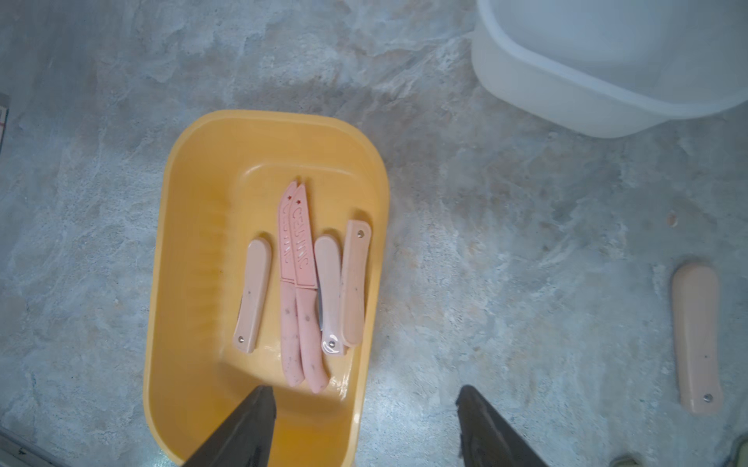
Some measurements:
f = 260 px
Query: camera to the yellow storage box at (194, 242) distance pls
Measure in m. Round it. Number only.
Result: 0.22
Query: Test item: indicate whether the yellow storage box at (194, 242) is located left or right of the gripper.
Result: left
